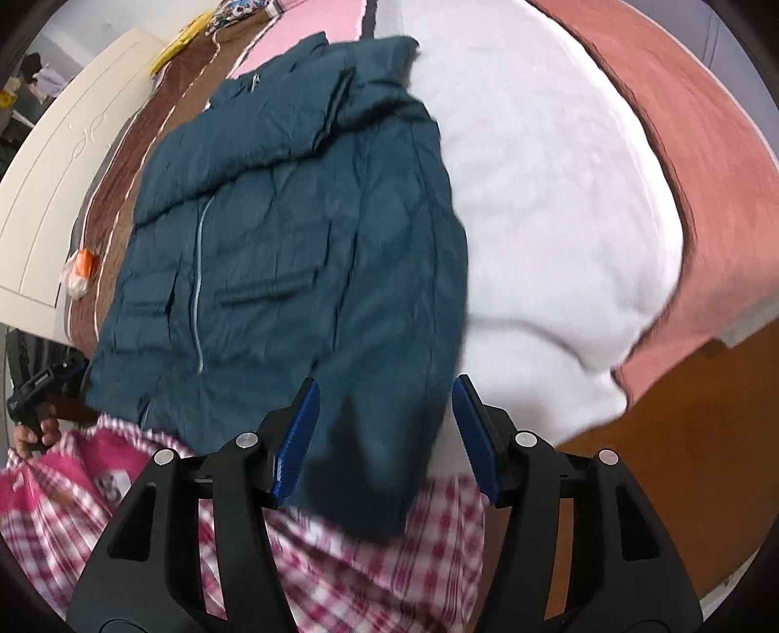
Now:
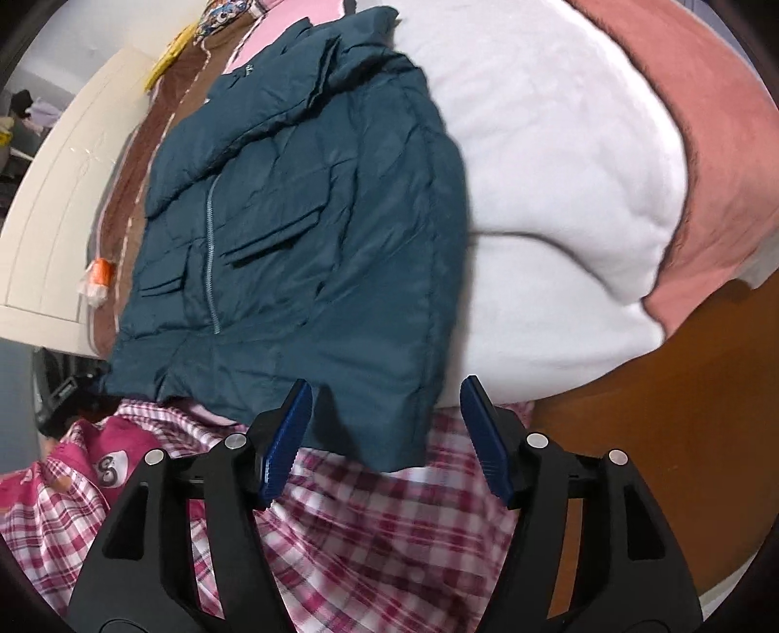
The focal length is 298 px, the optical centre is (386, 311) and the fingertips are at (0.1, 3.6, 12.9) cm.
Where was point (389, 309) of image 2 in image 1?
[384, 409]
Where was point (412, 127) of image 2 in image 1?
[420, 198]
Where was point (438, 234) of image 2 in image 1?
[436, 336]
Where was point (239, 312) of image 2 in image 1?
[227, 352]
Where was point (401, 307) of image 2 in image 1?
[395, 408]
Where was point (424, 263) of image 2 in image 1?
[422, 369]
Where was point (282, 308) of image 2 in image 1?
[275, 374]
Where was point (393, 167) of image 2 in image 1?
[396, 241]
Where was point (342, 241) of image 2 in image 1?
[338, 311]
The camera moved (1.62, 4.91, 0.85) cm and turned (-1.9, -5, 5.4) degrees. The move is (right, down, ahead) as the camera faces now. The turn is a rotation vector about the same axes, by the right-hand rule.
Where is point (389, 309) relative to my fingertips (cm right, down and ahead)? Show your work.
In image 1: (384, 409)
Lens distortion: small
Without the rotation = (384, 409) rotated by (1.9, 5, -5.4) degrees = (419, 397)
Shift in y = 397 - 309 = 88 px
Pixels from centre = 397 - 311 = 86 px
Depth = (focal length * move down - pixels from centre * move ahead) / shift = (298 * 4.91 - 86 * 0.85) / 88 = (1463.18 - 73.1) / 88 = 1390.08 / 88 = 15.8 cm
Right of the camera = (x - centre x) * depth / focal length = (389 - 386) * 15.8 / 298 = 0.2 cm
Down from the camera = (y - centre y) * depth / focal length = (309 - 311) * 15.8 / 298 = -0.1 cm
From the fingertips = (right, down, depth) - fingertips = (0.2, -0.1, 15.8) - (0.1, 3.6, 12.9) = (0.1, -3.7, 2.9) cm
Between the fingers? no
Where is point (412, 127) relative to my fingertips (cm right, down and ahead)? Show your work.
In image 1: (420, 198)
Lens distortion: too large to triangulate
Depth ≈ 21.5 cm
Right of the camera ≈ 2.2 cm
Down from the camera ≈ -15.4 cm
From the fingertips = (right, down, depth) - fingertips = (2.2, -15.4, 21.5) - (0.1, 3.6, 12.9) = (2.1, -19.0, 8.6) cm
Between the fingers? no
